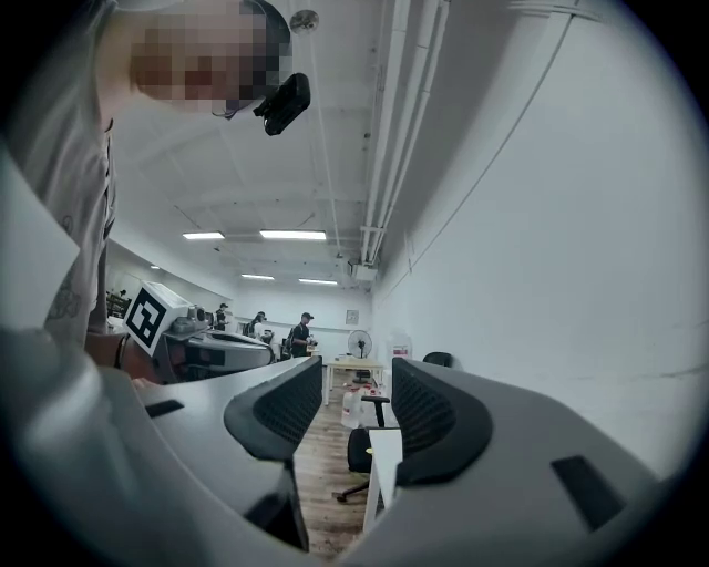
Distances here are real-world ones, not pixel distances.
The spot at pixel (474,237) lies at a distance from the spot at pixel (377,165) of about 3.5 ft.
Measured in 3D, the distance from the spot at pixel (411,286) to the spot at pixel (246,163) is 10.8 ft.
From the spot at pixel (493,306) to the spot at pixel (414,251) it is 4.4 ft.
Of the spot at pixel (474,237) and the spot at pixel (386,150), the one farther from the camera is the spot at pixel (386,150).
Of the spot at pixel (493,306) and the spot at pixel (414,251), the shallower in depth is the spot at pixel (493,306).
